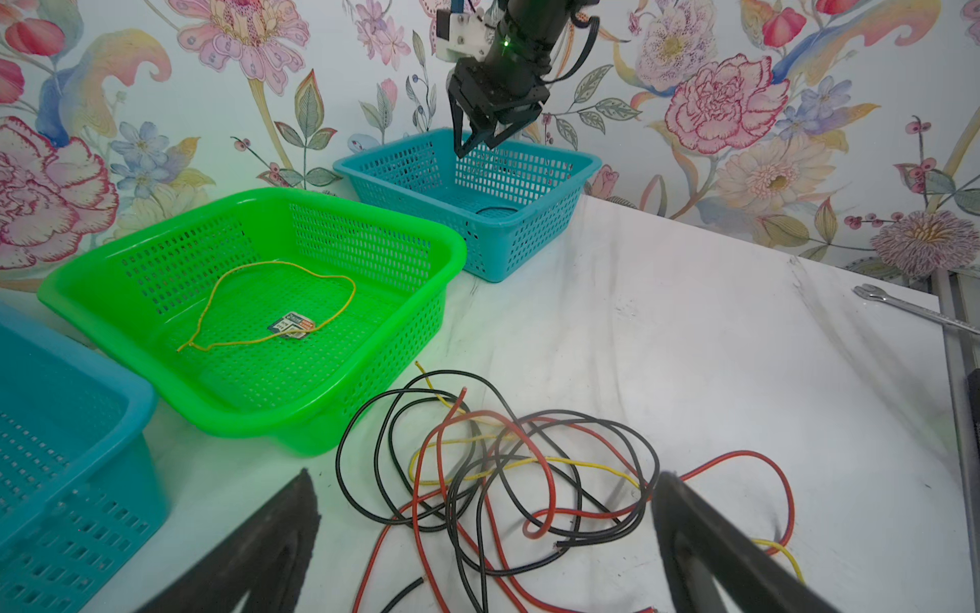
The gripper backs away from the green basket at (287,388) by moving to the right.
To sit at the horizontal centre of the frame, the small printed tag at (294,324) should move right.
